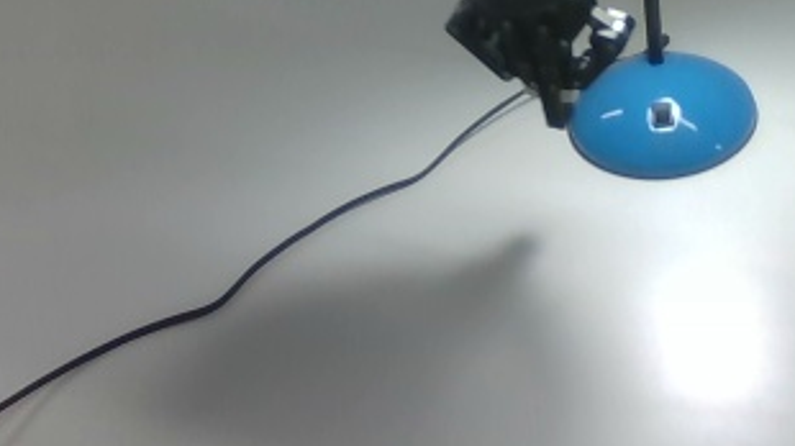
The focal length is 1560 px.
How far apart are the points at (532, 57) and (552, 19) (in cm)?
4.2
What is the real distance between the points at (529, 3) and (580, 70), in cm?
7.8
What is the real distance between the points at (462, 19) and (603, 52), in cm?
10.0
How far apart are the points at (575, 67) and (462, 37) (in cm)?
7.7
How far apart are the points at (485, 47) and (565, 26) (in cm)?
6.7
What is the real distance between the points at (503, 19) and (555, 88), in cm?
6.6
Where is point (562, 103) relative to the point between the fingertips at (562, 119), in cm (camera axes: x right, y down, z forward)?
-0.1, -1.2, -2.2
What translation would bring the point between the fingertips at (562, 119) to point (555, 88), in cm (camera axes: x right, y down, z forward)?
-0.6, -2.3, -3.8
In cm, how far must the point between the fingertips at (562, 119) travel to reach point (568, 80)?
4.9
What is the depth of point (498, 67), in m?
1.03
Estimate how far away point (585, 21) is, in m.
0.97
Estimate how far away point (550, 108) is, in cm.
103.9
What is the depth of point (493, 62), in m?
1.03
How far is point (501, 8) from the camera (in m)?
0.95
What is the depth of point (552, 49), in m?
0.99
